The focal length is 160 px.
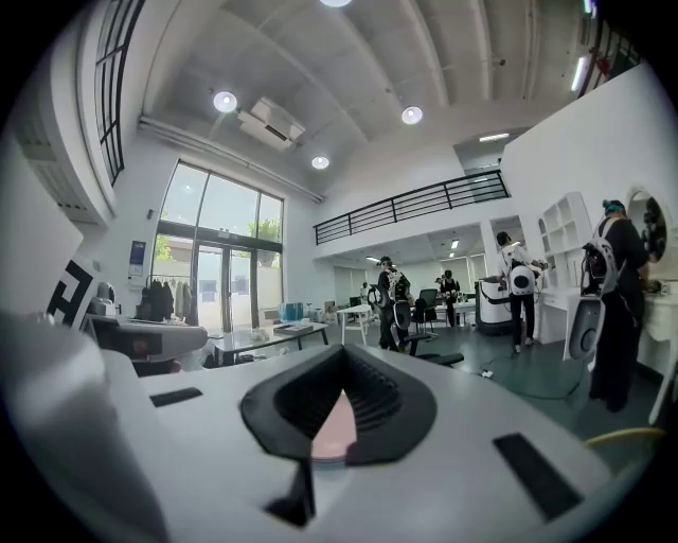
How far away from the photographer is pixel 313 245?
5.94 metres

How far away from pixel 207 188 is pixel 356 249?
4661 mm

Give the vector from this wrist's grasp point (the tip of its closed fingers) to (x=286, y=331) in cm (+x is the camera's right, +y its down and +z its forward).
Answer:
(-55.0, 55.3, 132.0)

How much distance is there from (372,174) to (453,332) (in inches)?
199.64

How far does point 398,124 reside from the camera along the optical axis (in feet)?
13.05

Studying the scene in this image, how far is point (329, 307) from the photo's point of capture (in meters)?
6.12

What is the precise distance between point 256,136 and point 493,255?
636.2 centimetres

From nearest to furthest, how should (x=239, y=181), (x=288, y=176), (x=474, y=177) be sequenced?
(x=474, y=177) < (x=239, y=181) < (x=288, y=176)

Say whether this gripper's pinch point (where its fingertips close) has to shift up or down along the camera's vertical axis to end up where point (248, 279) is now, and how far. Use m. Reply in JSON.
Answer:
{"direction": "down", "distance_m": 0.254}

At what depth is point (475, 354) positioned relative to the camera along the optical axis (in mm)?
1722

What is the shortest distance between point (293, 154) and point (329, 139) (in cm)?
135.8

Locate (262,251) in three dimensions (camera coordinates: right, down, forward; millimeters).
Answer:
(-2483, -497, 4489)

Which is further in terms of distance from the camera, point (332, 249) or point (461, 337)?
point (332, 249)

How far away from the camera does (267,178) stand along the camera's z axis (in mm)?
4436

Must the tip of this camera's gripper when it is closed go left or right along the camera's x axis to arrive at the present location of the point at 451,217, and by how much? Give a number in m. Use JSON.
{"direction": "right", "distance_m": 2.576}

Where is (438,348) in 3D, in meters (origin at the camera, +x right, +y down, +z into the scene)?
(1.569, 1.345, 2.297)

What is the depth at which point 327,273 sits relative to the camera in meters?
6.45

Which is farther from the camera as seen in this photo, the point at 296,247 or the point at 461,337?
the point at 296,247

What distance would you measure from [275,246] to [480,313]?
219.22 inches

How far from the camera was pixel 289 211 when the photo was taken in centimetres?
521.6

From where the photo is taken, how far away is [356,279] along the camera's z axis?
25.916 feet

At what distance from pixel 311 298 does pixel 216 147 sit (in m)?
5.35

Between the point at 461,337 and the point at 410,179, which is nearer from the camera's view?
the point at 461,337

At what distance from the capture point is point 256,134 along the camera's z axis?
3.06 metres

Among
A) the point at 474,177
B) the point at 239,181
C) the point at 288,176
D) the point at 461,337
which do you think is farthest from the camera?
the point at 288,176

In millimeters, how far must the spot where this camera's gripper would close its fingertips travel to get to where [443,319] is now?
4488

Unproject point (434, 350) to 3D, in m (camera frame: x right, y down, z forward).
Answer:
(1.482, 1.350, 2.253)
